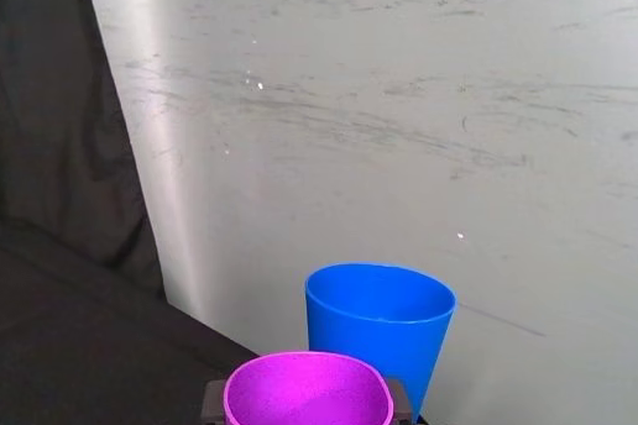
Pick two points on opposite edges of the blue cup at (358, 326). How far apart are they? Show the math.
Real size: about 5.8 cm
Opposite edges: (307, 309), (437, 353)
Apparent size = sqrt((437 - 307)^2 + (353 - 309)^2) = 137 px
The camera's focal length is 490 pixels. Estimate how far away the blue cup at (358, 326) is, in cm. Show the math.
Distance from the camera = focal length * real size / apparent size = 490 * 5.8 / 137 = 20.7 cm
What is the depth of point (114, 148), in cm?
82.2
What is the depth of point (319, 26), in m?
0.598
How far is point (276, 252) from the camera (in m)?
0.812
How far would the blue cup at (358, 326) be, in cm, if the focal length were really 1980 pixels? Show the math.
Distance from the camera = focal length * real size / apparent size = 1980 * 5.8 / 137 = 83.8 cm
